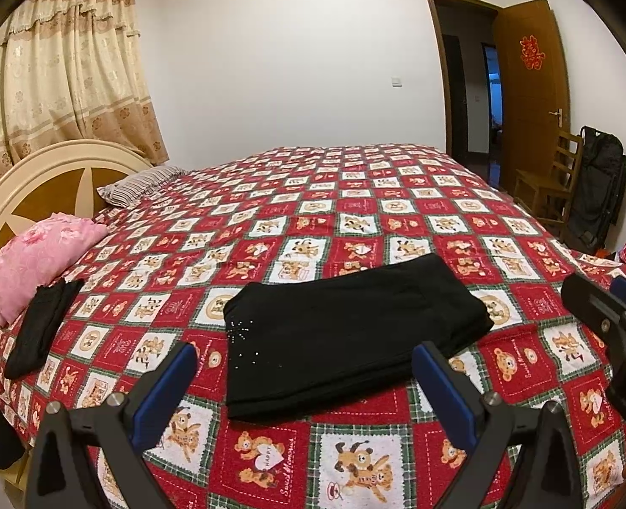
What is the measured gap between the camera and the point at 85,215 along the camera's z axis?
1082 mm

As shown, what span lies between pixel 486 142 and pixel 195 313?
182.40 inches

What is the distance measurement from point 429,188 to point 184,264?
65.5 centimetres

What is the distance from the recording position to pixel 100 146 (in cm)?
115.0

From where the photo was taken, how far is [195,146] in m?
2.055

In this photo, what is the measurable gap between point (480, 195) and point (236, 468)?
77.0 cm

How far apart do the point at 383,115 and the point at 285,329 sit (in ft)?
7.291

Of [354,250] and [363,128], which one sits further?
[363,128]

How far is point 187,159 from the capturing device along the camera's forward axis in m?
2.073

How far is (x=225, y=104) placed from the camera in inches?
74.49

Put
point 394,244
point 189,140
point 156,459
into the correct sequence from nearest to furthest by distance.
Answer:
1. point 156,459
2. point 394,244
3. point 189,140

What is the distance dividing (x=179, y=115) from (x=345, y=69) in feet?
4.933

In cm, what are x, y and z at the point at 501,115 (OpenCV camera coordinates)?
(311.7, -234.1, 297.7)

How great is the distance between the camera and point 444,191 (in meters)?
0.637

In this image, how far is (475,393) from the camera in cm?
6.5

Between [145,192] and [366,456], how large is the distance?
1.589 m

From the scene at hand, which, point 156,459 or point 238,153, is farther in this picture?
point 238,153

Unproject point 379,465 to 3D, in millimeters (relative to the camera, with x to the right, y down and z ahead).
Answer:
(59, 178, 161)

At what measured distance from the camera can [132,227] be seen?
2.575 feet

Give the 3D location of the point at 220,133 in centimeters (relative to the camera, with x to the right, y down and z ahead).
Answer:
(-80.9, -108.5, 201.8)

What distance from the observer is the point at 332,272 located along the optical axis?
0.406 metres

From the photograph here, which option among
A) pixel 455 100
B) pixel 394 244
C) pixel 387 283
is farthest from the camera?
pixel 455 100

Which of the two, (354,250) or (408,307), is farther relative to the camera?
(354,250)
